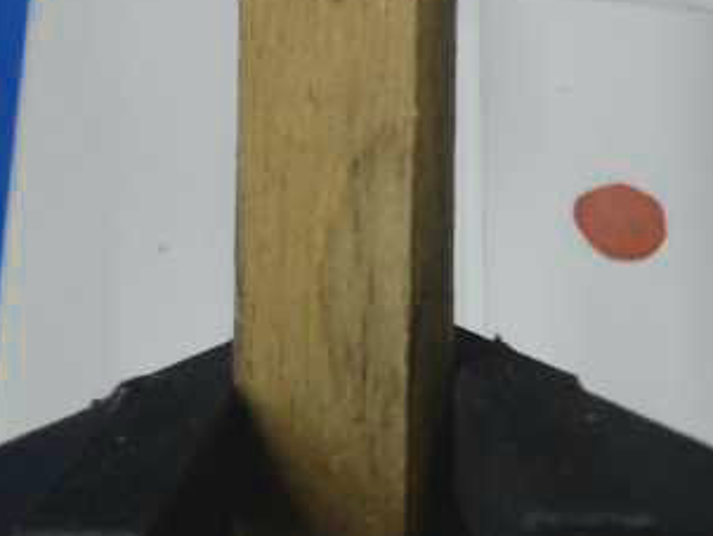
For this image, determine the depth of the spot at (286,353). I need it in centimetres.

12.7 cm

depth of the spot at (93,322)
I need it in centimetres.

27.9 cm

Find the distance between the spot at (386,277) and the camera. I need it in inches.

4.9 in

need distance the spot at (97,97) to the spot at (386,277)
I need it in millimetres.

185 mm

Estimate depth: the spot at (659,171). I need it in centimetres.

27.7 cm

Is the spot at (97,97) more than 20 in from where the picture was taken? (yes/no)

no

